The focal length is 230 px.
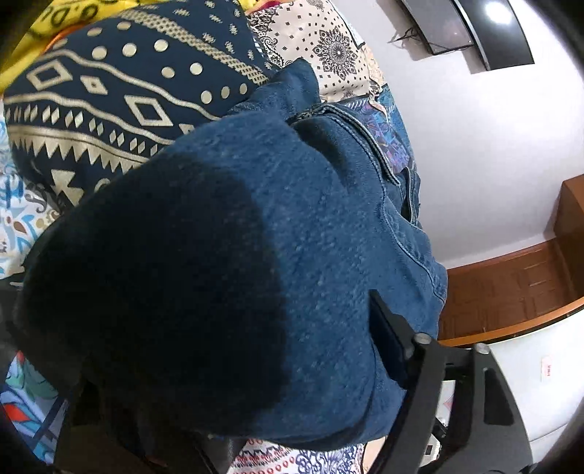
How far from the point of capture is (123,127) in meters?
0.064

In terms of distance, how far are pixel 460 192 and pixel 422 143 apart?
0.522 meters

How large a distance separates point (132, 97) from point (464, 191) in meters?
1.836

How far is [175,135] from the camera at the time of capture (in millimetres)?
88

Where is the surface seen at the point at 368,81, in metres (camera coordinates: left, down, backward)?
(-0.150, -0.306, -0.352)

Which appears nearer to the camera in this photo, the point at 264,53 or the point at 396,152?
the point at 264,53

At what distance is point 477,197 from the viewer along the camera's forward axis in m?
1.271

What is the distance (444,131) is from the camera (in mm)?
1038

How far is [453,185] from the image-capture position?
1.290 meters

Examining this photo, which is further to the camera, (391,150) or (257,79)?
(391,150)

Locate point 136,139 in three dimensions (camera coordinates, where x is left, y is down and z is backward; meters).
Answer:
(0.066, -0.040, -0.071)

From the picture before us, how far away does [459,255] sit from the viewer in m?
1.784

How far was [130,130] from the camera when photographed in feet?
0.221

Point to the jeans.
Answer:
(329,219)

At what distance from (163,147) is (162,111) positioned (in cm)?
1.8

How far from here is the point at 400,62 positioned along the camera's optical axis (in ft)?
2.728

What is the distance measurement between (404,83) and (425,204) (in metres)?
0.934

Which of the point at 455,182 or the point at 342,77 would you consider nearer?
the point at 342,77
